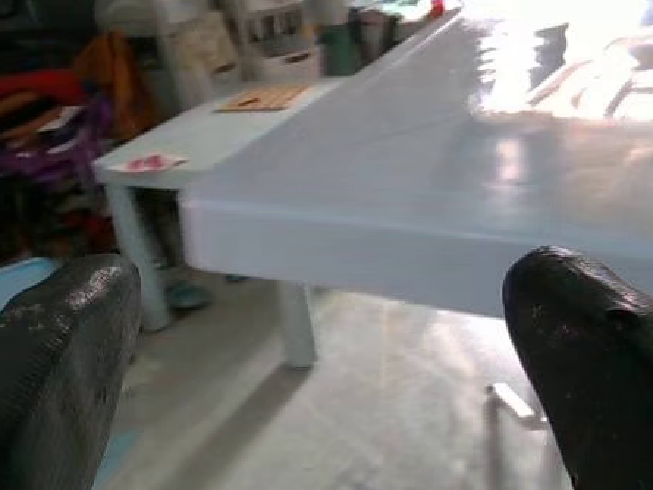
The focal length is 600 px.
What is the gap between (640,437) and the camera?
0.069 meters

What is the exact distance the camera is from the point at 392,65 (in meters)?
0.582

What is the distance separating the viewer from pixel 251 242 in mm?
328

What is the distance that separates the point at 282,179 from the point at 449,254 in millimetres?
115

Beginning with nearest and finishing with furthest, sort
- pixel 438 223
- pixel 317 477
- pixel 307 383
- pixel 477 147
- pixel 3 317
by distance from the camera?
pixel 3 317 < pixel 438 223 < pixel 477 147 < pixel 317 477 < pixel 307 383

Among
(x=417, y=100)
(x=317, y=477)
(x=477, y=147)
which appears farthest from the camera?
(x=317, y=477)

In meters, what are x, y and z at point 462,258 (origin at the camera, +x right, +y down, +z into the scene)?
(0.062, 0.007, 0.279)

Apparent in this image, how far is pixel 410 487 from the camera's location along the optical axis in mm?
998

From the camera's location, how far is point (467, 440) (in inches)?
42.32

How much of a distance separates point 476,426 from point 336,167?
87.6 cm

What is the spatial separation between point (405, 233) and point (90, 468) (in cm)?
22.2

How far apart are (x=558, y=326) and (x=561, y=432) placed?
1.5 cm

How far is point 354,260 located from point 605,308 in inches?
8.91

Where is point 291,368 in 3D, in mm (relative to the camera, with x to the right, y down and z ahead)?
(-76, 266, 1276)

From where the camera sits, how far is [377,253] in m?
0.297

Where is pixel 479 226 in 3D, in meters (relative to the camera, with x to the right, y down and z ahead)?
(0.069, -0.008, 0.278)

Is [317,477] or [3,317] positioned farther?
[317,477]

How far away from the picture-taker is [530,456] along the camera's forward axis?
1.035 metres

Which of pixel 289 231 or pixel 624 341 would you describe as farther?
pixel 289 231

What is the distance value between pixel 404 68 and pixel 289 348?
82.1 centimetres

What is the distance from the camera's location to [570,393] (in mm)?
84

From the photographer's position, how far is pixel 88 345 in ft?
0.243

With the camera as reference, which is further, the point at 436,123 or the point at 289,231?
the point at 436,123
